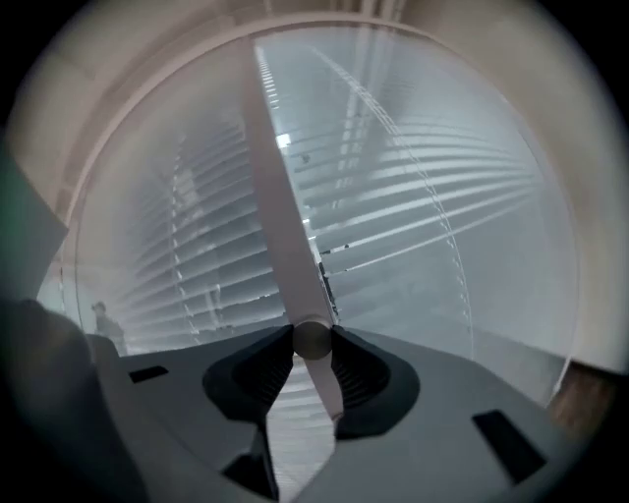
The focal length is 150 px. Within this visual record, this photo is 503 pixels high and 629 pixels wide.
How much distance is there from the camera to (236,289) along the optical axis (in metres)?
0.131

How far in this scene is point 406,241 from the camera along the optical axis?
12.6 cm

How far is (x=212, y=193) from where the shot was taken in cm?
14.1

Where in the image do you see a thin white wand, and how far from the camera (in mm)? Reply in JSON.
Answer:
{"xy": [280, 195], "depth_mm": 110}

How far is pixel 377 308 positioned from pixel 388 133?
0.194 meters

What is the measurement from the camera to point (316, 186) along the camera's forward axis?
5.27 inches

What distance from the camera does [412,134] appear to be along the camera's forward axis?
0.442 ft

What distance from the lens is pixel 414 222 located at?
0.416 feet

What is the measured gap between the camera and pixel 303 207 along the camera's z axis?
0.437 feet

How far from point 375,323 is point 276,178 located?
0.151 m

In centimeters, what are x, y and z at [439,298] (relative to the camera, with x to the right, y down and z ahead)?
(12.2, 4.4, 11.7)

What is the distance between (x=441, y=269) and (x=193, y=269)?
0.858ft

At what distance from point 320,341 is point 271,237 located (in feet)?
0.265

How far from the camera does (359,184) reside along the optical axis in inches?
5.19

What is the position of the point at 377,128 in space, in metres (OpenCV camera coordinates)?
(0.075, -0.148, 0.138)
